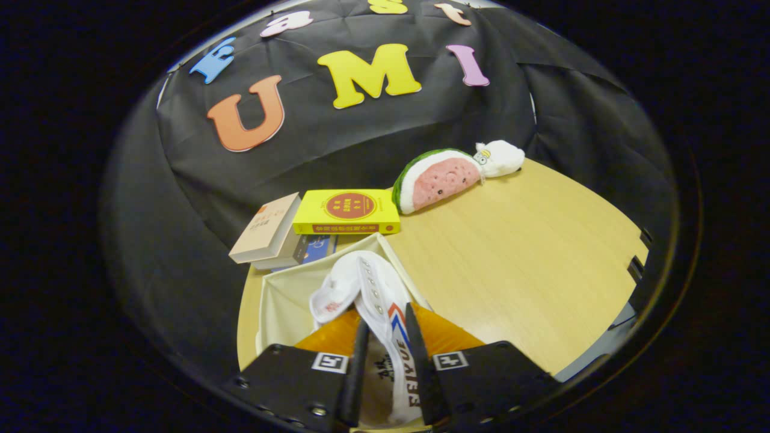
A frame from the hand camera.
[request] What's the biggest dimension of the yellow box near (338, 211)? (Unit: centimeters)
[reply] 25.5 centimeters
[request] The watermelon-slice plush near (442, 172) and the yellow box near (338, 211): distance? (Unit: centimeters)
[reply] 29.0 centimeters
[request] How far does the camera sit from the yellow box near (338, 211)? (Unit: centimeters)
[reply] 46.6 centimeters
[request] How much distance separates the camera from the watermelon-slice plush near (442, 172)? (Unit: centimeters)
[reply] 48.2 centimeters
